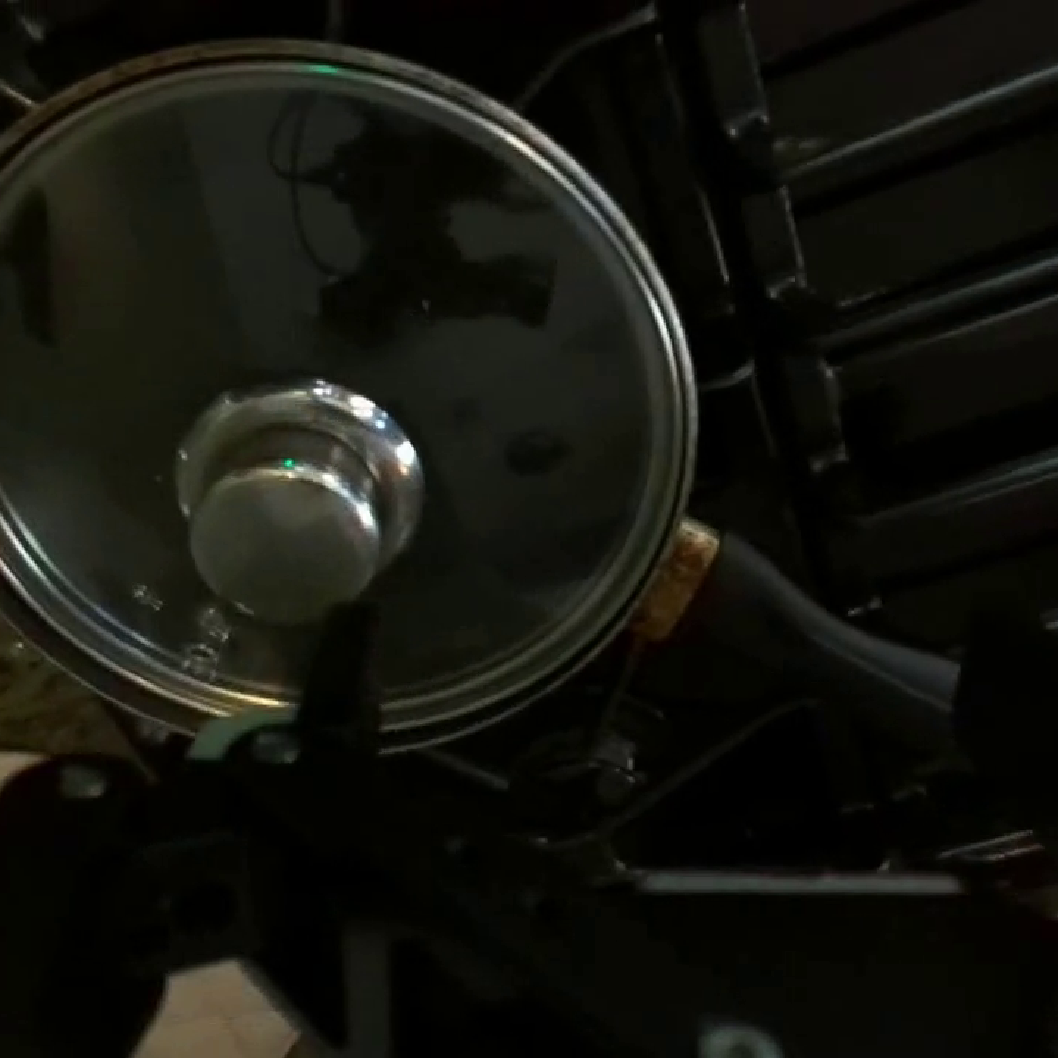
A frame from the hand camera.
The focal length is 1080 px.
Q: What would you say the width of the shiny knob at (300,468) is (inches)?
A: 2.2 in
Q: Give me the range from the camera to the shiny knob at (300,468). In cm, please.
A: 24.5 cm
